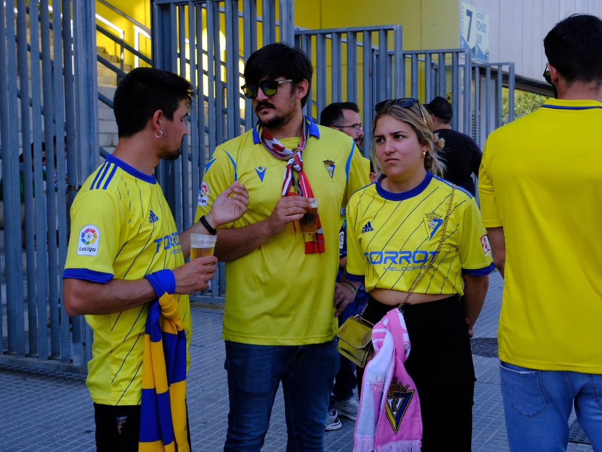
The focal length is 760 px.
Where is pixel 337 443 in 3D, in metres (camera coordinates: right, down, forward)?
(0.21, 1.26, 4.42)

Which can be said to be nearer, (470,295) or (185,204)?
(470,295)

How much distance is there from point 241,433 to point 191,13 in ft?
17.8

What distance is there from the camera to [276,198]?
317cm

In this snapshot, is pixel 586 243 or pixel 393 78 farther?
pixel 393 78

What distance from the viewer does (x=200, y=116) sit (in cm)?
764

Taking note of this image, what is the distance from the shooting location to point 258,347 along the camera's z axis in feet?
10.2

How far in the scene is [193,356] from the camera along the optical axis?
616 centimetres

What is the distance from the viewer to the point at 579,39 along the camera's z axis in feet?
7.86

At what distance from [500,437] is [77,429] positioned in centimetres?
252

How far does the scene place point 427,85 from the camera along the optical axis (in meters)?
10.4

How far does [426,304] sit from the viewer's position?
9.68 ft

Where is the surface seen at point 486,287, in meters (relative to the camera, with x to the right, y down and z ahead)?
(0.76, 0.25, 3.12)

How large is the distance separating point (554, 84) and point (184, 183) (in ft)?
18.0

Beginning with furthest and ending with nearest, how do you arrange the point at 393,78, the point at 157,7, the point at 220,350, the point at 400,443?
the point at 393,78, the point at 157,7, the point at 220,350, the point at 400,443

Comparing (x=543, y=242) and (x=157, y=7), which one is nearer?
(x=543, y=242)

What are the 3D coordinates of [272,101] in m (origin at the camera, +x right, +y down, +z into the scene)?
(-0.12, -0.52, 3.18)

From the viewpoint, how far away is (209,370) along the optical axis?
18.9ft

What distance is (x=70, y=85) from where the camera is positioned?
210 inches

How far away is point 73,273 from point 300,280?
101 centimetres

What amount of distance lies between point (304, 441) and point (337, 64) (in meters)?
5.13

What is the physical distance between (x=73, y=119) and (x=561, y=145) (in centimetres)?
386

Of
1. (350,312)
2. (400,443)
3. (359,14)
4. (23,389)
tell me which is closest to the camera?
(400,443)
